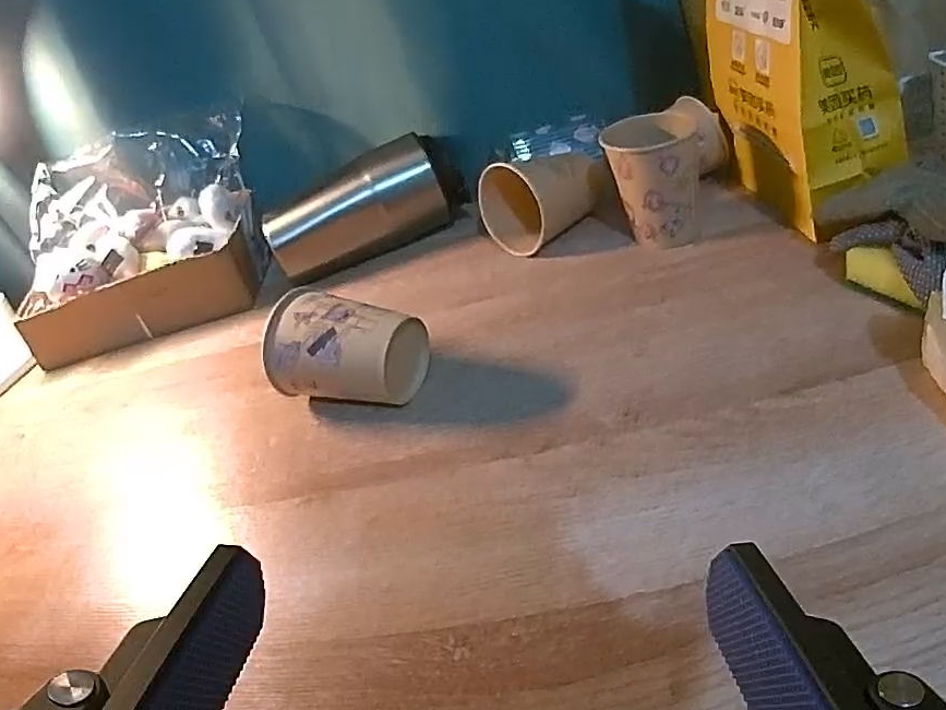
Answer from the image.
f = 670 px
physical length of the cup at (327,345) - 0.10 m
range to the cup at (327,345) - 0.38 m
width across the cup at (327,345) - 0.06 m
